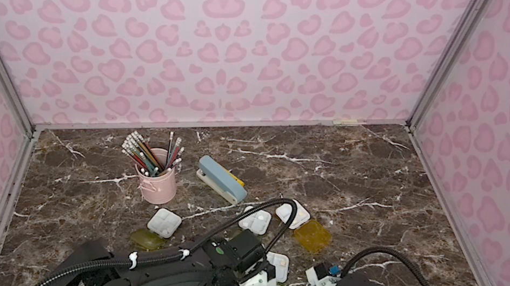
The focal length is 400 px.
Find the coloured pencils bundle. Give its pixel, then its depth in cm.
(151, 163), 102.1 cm
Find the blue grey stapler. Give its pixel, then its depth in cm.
(218, 176), 105.2 cm
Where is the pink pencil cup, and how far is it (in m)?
(158, 182), 0.988 m
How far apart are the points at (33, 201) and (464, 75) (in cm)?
117.9
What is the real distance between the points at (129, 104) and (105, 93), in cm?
7.8
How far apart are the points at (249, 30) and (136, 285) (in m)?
0.755
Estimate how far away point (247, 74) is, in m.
1.140
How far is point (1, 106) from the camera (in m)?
1.148
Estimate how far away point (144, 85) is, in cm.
116.6
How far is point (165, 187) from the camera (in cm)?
102.6
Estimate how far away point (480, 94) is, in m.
0.996
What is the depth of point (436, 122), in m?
1.186
